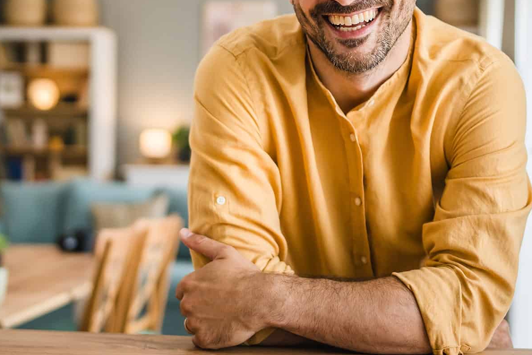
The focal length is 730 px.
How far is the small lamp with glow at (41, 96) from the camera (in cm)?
672.3
